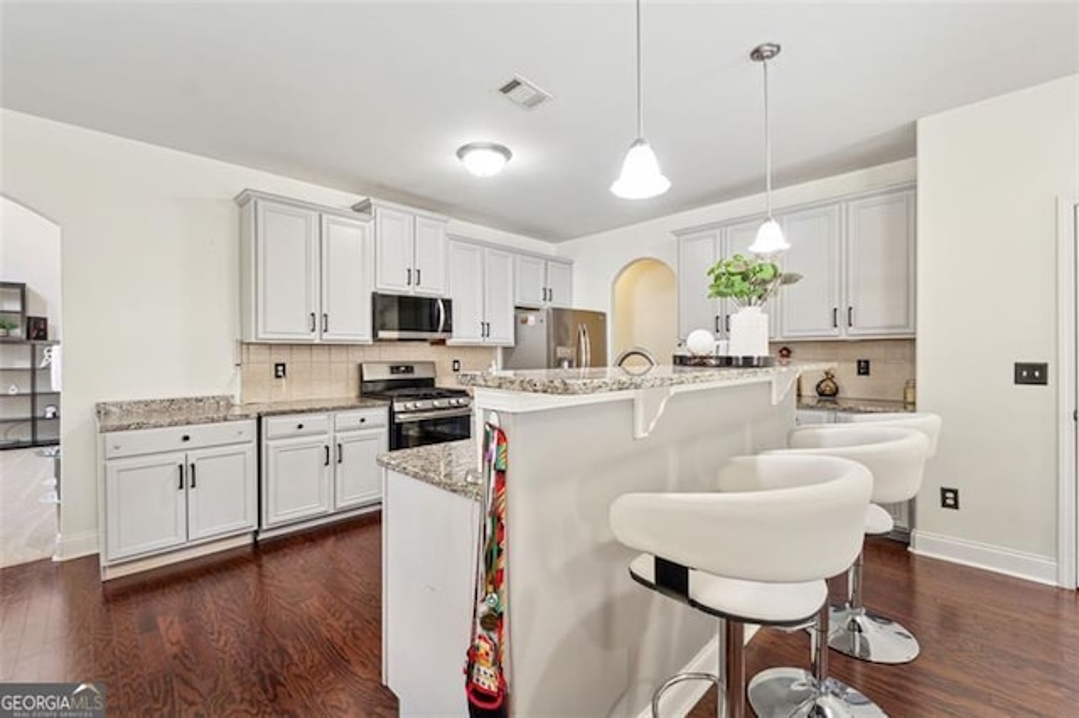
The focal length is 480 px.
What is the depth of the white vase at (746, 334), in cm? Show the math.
Endpoints: (748, 306), (748, 356)
Physical size ≈ 21.9 cm
Size in the image = 356 - 306 = 50 px
Depth = focal length × physical size / size in the image = 480 × 21.9 / 50 = 210.2 cm
